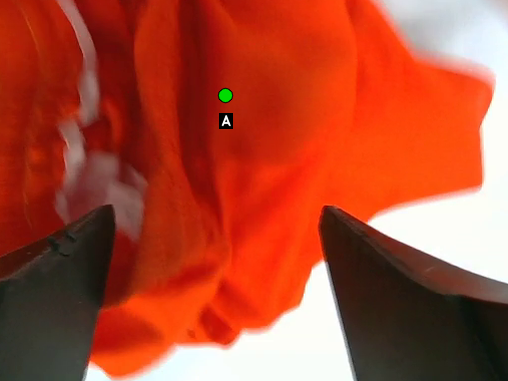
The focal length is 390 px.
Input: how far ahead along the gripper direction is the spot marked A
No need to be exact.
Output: 5 centimetres
